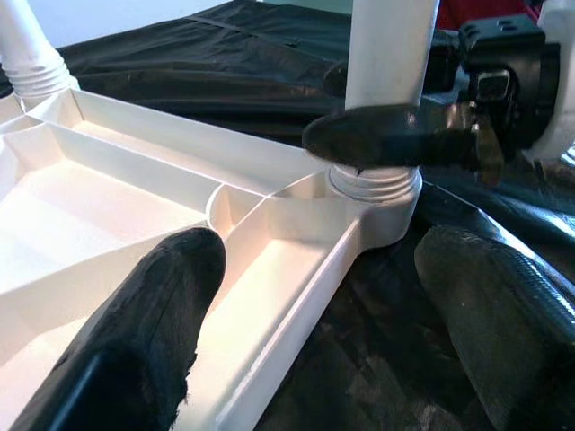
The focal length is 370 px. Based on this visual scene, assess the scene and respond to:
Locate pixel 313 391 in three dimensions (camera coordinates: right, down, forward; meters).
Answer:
(0.010, 0.076, 0.156)

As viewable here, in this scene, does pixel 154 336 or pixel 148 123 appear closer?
pixel 154 336

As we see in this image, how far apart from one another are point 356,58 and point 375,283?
0.12m

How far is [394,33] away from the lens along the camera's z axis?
0.503 feet

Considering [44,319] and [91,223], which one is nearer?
[44,319]

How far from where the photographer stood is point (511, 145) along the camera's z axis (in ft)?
0.51

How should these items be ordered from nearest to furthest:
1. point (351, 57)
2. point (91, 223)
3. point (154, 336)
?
point (154, 336)
point (351, 57)
point (91, 223)

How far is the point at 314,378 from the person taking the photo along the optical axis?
6.33 inches

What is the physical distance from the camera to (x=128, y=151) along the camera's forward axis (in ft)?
0.81

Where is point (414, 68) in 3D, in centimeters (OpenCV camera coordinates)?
(5.4, -6.4, 16.0)

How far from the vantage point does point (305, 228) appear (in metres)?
0.21

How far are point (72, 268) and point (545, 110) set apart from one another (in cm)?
20.6

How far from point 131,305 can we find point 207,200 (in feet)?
0.54

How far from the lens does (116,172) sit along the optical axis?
0.26 metres

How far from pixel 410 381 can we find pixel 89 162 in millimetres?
260

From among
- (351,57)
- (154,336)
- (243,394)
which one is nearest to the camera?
(154,336)

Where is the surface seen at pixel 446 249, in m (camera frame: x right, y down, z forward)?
(0.038, 0.008, 0.090)

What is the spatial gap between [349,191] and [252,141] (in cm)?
8.3

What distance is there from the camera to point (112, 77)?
427 millimetres

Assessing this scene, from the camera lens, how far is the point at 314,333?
0.18m

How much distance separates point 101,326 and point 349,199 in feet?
0.51

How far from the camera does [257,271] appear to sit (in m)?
0.20

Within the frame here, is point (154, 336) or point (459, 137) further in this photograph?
point (459, 137)
